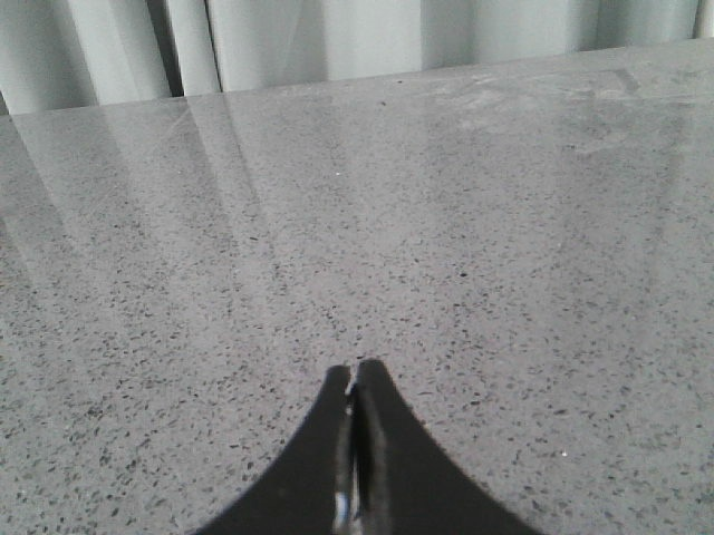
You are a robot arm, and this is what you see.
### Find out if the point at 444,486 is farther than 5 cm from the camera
yes

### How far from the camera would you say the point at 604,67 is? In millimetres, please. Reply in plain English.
The distance from the camera to the point at 604,67 is 543 mm.

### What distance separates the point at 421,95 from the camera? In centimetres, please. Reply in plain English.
The range from the camera to the point at 421,95 is 53.4 cm.

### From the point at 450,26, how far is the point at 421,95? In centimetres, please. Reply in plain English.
The point at 421,95 lies at a distance from the point at 450,26 of about 12.2 cm.

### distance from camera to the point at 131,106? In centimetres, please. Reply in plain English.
Measured from the camera, the point at 131,106 is 61.8 cm away.

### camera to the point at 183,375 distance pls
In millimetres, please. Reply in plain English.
The point at 183,375 is at a depth of 225 mm.

